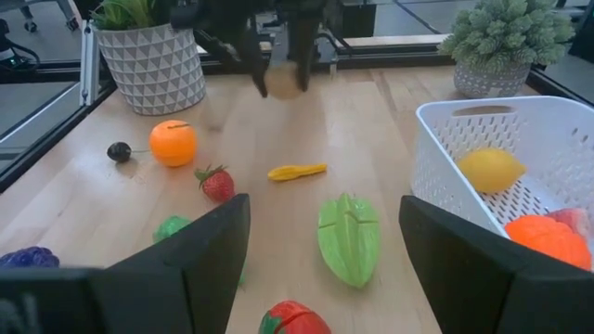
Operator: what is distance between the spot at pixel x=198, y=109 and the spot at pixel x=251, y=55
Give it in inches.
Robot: 8
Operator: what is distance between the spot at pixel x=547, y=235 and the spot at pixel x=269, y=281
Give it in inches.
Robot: 8
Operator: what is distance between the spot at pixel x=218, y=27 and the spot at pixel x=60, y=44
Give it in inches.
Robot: 153
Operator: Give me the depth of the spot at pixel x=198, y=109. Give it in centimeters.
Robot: 47
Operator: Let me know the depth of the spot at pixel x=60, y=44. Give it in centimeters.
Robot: 312
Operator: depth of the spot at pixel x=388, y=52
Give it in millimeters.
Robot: 583
